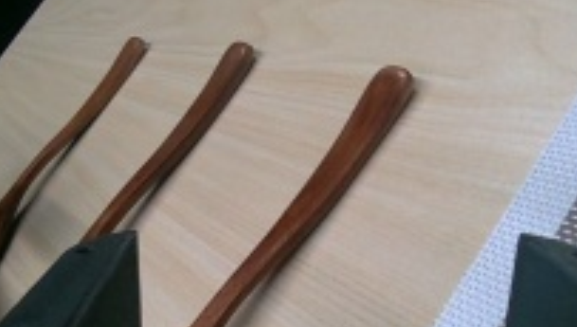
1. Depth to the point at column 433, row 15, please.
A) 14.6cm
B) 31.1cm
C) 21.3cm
C)
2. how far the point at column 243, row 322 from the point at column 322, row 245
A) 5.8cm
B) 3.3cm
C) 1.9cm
B)
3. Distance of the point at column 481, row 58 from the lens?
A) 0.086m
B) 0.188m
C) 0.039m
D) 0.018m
B)
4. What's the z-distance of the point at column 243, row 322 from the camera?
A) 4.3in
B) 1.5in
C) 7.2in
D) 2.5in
C)
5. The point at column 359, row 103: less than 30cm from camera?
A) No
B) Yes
B)
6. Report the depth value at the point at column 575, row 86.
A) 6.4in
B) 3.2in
A)
